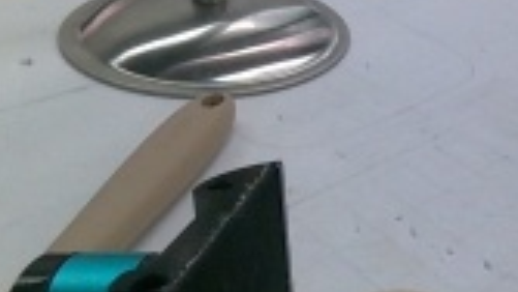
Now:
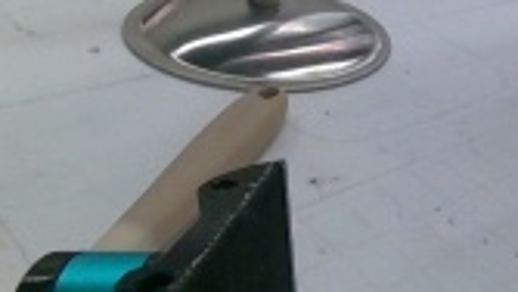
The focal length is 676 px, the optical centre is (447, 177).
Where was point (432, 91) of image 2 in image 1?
[394, 85]
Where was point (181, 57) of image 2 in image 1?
[122, 65]
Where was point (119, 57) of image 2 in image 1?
[53, 68]
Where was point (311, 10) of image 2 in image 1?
[263, 6]
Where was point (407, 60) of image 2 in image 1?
[367, 53]
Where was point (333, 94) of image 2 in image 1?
[285, 96]
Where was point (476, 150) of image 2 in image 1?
[440, 149]
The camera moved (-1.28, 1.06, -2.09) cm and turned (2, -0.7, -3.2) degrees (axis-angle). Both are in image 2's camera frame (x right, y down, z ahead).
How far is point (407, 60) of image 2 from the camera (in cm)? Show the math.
Match in image 1: (367, 53)
Lens distortion: small
Without the rotation = (367, 53) rotated by (-2, 0.7, 3.2) degrees = (382, 73)
Shift in x = 382 - 407 = -25 px
Pixels from centre = 382 - 447 = -65 px
Depth = (focal length * move right - pixels from centre * move ahead) / shift = (676 * (-1.28) - (-65) * (-2.09)) / (-25) = (-865.28 - 135.85) / (-25) = -1001.13 / (-25) = 40.0 cm
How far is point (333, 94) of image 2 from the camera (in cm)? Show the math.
Match in image 1: (285, 96)
Lens distortion: small
Without the rotation = (285, 96) rotated by (-2, 0.7, 3.2) degrees = (298, 111)
Shift in x = 298 - 333 = -35 px
Pixels from centre = 298 - 447 = -149 px
Depth = (focal length * move right - pixels from centre * move ahead) / shift = (676 * (-1.28) - (-149) * (-2.09)) / (-35) = (-865.28 - 311.41) / (-35) = -1176.69 / (-35) = 33.6 cm
